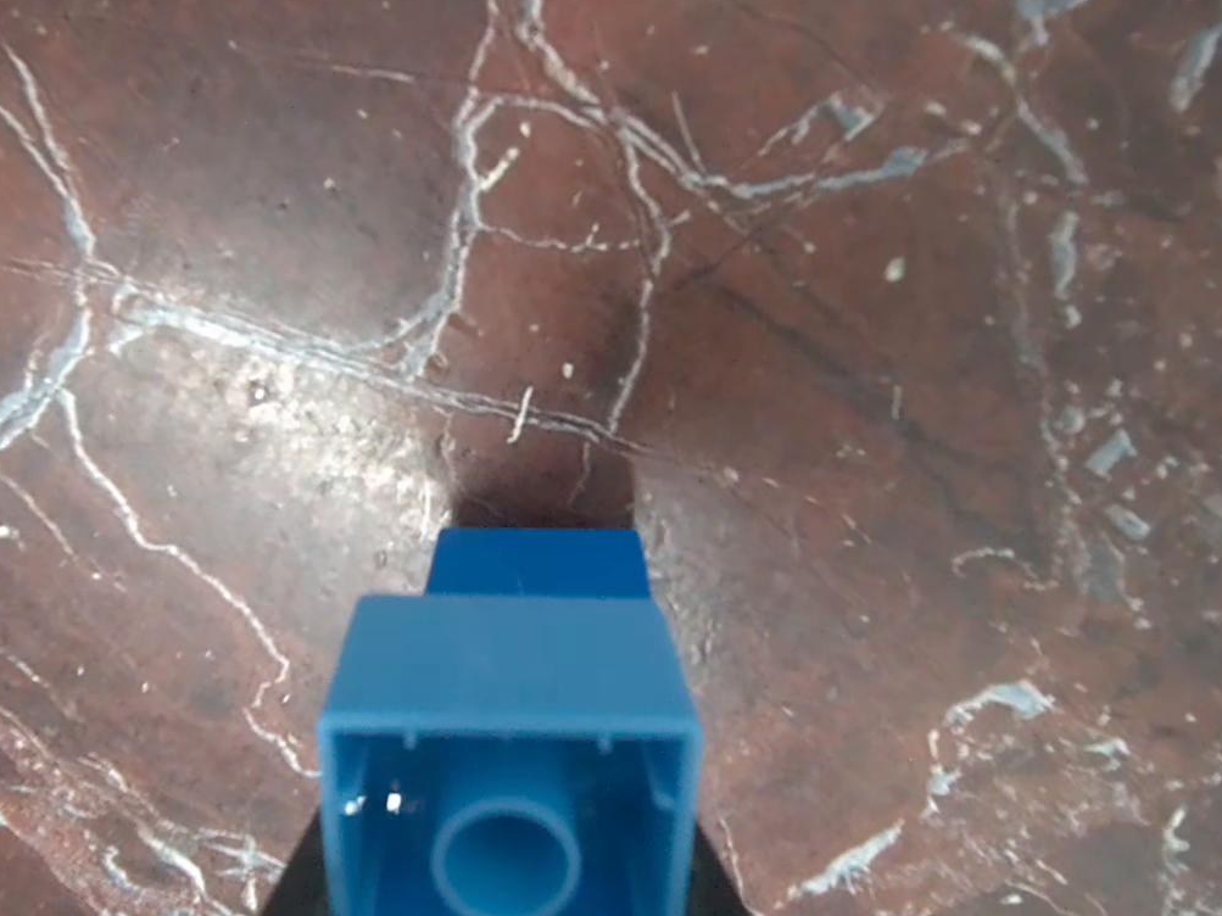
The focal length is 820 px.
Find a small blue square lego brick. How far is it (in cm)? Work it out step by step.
Position in the image: (546, 672)
Edge pixels: (323, 820), (692, 820)
Apparent span = 692 − 323 = 369 px
Real span ≈ 3.2 cm
Distance = focal length × real span ÷ apparent span = 820 × 3.2 ÷ 369 = 7.1 cm
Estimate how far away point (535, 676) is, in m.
0.073
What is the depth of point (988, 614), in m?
0.135
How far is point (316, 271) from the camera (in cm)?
12.5
